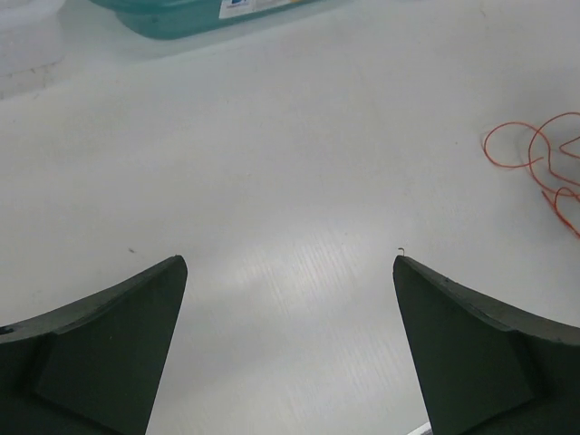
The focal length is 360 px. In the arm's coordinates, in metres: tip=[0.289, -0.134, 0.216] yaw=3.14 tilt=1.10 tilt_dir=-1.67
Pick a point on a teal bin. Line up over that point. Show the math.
Teal bin: pixel (156, 18)
Where the gripper would land: (239, 286)
Error right in the picture: about -0.085 m
Error up in the picture: about 0.245 m
Picture right, in the arm's axes = (cos(yaw), sin(yaw)) = (cos(3.14), sin(3.14)) = (-1.000, 0.002)
Picture up, in the arm's axes = (-sin(yaw), cos(yaw)) = (-0.002, -1.000)
Move = error right * picture right + error up * picture up = -0.085 * (-1.000, 0.002) + 0.245 * (-0.002, -1.000) = (0.085, -0.245) m
Target = tip + move = (0.289, -0.134) + (0.085, -0.245) = (0.374, -0.379) m
Length of the move = sqrt(0.085^2 + (-0.245)^2) = 0.259 m
Lined up already (within 0.02 m)? 0.259 >= 0.02, so no
